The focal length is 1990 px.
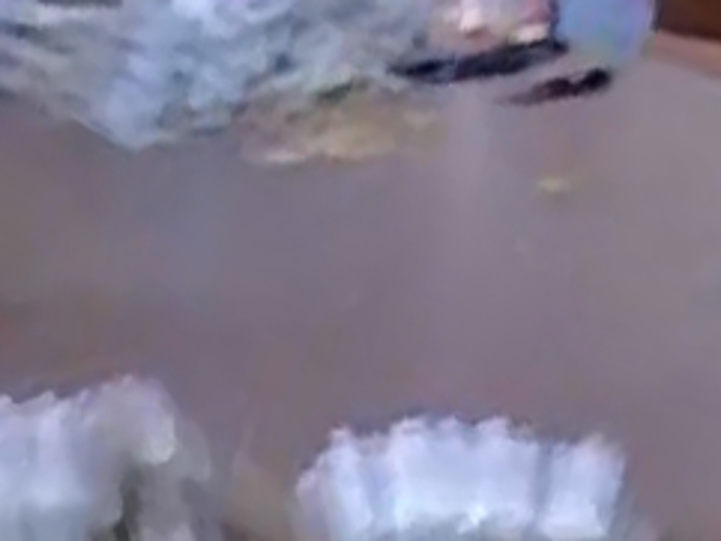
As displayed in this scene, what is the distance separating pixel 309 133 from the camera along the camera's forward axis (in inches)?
54.15

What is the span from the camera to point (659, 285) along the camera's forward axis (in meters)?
1.100

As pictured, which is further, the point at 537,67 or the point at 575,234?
the point at 537,67

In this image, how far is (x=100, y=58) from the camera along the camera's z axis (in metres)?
1.374

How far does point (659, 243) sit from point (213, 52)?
37.3 cm

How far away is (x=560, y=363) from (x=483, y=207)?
179 millimetres

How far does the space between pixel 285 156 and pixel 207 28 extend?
0.106 metres

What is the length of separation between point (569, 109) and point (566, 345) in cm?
33.5

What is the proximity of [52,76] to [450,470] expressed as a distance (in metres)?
0.746

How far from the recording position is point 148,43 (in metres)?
1.359

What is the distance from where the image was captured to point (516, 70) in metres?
1.480

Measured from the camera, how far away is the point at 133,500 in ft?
2.244

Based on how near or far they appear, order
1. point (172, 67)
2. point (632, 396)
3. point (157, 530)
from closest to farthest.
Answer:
point (157, 530)
point (632, 396)
point (172, 67)

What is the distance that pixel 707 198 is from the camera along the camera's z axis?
3.816 ft

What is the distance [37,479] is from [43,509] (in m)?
0.013

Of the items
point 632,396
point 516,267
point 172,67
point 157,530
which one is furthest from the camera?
point 172,67

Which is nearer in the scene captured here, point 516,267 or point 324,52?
point 516,267

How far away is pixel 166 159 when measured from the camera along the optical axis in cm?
129.2

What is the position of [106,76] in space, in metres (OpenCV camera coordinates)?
(-0.175, -0.134, 1.365)

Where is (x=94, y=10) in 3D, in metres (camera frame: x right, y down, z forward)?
(-0.187, -0.183, 1.394)

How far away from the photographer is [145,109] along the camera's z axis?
4.410 ft

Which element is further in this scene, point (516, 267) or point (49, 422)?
point (516, 267)

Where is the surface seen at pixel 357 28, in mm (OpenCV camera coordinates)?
(-2, -175, 1431)
